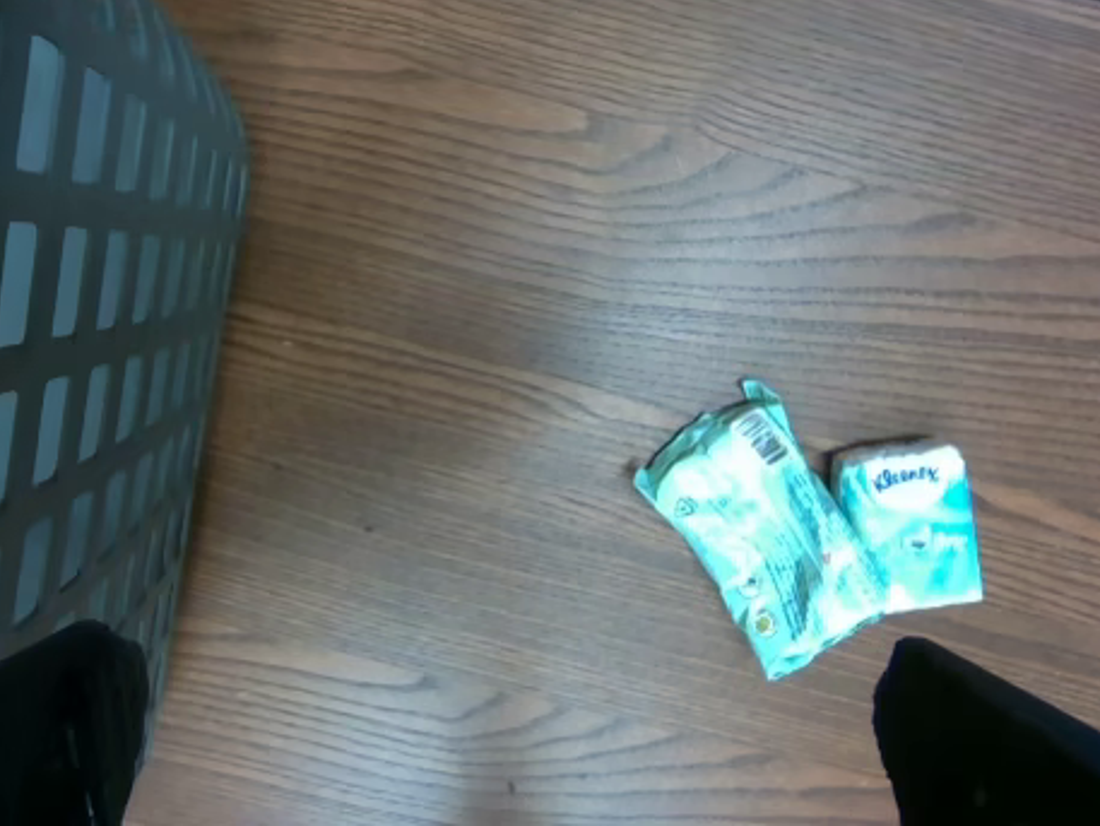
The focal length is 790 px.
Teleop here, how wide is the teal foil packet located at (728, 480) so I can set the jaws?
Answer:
around 64 mm
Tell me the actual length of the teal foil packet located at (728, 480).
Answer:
around 116 mm
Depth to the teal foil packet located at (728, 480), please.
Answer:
around 357 mm
